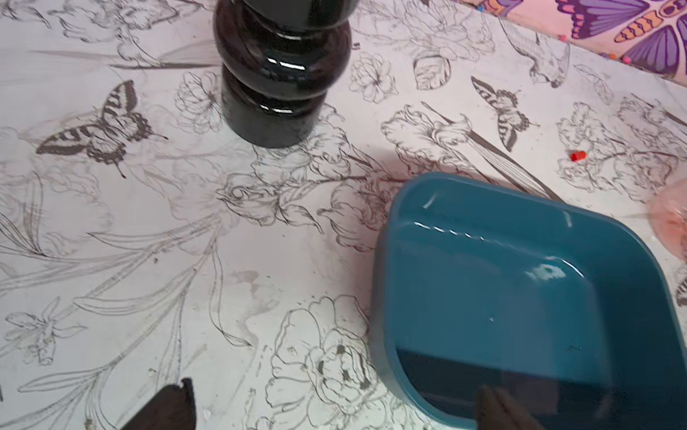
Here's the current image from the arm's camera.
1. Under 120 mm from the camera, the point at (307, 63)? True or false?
False
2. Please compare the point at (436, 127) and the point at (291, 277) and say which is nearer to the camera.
point at (291, 277)
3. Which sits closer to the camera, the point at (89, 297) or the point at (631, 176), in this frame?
point at (89, 297)
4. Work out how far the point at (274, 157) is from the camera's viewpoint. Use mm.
344
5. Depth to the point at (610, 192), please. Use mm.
448
